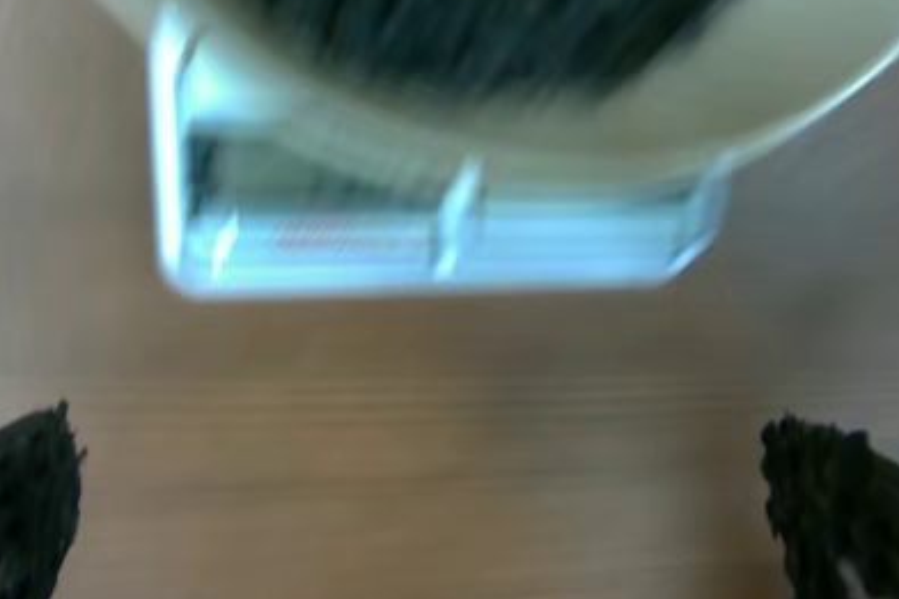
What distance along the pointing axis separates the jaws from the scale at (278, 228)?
3.8 in from the fingertips.

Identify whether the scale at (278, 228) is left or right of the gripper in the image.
Left, that's it.

